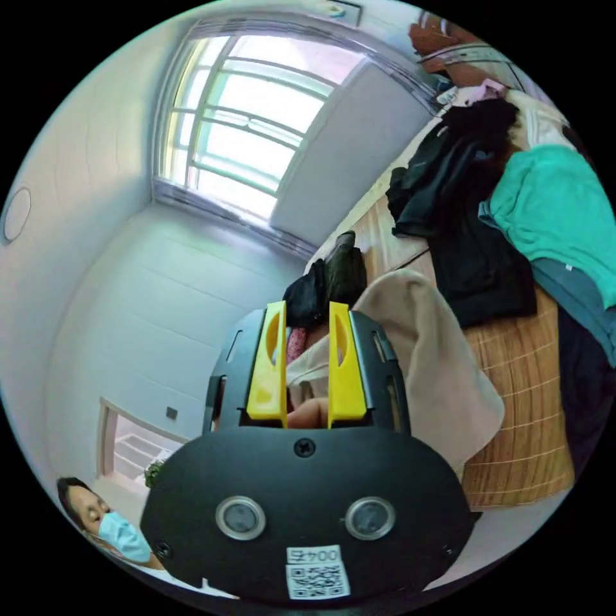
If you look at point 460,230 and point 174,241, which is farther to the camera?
point 174,241

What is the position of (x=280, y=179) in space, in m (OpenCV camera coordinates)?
(-0.392, -1.871, 2.105)

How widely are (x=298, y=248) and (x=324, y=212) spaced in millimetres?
783

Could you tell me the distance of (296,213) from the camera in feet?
7.974

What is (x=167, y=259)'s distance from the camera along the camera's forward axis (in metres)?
2.009

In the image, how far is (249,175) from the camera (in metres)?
2.106

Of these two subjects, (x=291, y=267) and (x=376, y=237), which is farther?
(x=291, y=267)

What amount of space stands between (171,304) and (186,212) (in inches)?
69.30

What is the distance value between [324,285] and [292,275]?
1.938 m

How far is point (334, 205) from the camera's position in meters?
2.190

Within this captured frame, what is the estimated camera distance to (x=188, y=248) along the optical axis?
2224 mm

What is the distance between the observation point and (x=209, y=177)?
6.865 feet

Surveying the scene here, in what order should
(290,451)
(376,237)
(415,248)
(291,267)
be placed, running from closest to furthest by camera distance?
1. (290,451)
2. (415,248)
3. (376,237)
4. (291,267)

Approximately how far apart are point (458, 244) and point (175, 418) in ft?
8.424

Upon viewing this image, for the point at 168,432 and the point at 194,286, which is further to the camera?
the point at 194,286

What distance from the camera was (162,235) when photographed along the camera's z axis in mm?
2068

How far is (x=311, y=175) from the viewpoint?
191.2cm

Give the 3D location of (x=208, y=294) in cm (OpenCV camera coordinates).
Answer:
(-131.9, -23.6, 215.8)

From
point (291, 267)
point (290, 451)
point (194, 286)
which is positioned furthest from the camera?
point (291, 267)

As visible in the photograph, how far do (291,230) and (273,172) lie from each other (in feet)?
3.061

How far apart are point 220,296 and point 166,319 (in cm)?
77.2

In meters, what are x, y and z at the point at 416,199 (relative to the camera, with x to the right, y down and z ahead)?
(0.423, -0.445, 0.548)

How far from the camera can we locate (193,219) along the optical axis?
2419mm
